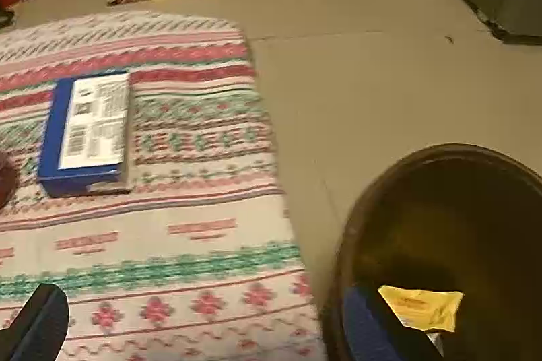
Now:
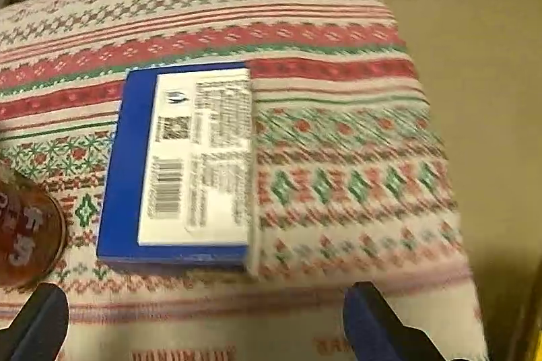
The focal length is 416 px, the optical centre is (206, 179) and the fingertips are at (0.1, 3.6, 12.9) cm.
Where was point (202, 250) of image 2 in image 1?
[94, 169]
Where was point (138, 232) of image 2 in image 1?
[59, 163]
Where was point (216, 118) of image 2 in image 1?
[107, 101]
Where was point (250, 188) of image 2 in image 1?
[126, 139]
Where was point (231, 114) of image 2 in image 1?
[116, 99]
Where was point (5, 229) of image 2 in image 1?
out of view
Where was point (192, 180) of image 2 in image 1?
[91, 134]
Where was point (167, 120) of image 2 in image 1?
[78, 104]
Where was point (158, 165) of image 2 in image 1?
[72, 128]
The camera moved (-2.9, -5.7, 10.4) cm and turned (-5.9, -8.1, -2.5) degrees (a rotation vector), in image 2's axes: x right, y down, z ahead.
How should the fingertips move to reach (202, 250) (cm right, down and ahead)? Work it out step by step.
Same point in image 1: (94, 169)
Lens distortion: small
Without the rotation = (94, 169) rotated by (5.9, 8.1, 2.5) degrees = (156, 123)
Shift in y = 123 - 250 = -127 px
Pixels from centre = 123 - 179 = -56 px
Depth = (focal length * move down - pixels from centre * move ahead) / shift = (416 * (-5.7) - (-56) * 10.4) / (-127) = (-2371.2 - (-582.4)) / (-127) = -1788.8 / (-127) = 14.1 cm
Right of the camera = (x - centre x) * depth / focal length = (202 - 206) * 14.1 / 416 = -0.1 cm
Down from the camera = (y - centre y) * depth / focal length = (250 - 179) * 14.1 / 416 = 2.4 cm
Offset = (right, down, depth) - fingertips = (-0.1, 2.4, 14.1) - (0.1, 3.6, 12.9) = (-0.2, -1.2, 1.2) cm
If I closed now, would that point be between the fingertips? maybe
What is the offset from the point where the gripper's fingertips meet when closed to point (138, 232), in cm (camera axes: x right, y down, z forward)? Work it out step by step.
Same point in image 1: (59, 163)
Lens distortion: small
Without the rotation = (59, 163) rotated by (5.9, 8.1, 2.5) degrees = (123, 116)
Shift in y = 116 - 232 = -116 px
Pixels from centre = 116 - 179 = -63 px
Depth = (focal length * move down - pixels from centre * move ahead) / shift = (416 * (-5.7) - (-63) * 10.4) / (-116) = (-2371.2 - (-655.2)) / (-116) = -1716 / (-116) = 14.8 cm
Right of the camera = (x - centre x) * depth / focal length = (138 - 206) * 14.8 / 416 = -2.4 cm
Down from the camera = (y - centre y) * depth / focal length = (232 - 179) * 14.8 / 416 = 1.9 cm
Offset = (right, down, depth) - fingertips = (-2.4, 1.9, 14.8) - (0.1, 3.6, 12.9) = (-2.5, -1.7, 1.9) cm
If I closed now, would that point be between the fingertips? no
